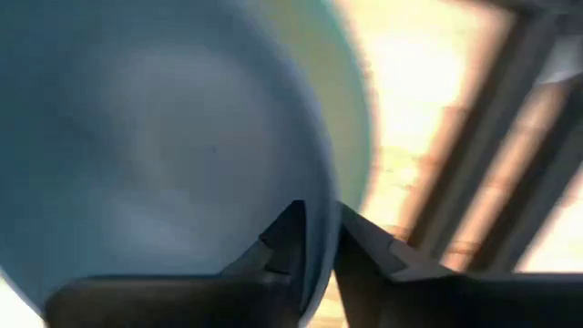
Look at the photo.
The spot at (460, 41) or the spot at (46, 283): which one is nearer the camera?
spot at (46, 283)
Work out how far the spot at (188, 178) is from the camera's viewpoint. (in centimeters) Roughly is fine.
14
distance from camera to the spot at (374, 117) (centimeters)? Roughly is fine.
18
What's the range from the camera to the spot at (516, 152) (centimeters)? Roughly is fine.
19
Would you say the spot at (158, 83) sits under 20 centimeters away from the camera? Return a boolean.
true
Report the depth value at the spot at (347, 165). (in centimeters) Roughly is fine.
19
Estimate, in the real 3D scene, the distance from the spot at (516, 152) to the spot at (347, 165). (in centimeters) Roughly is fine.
11
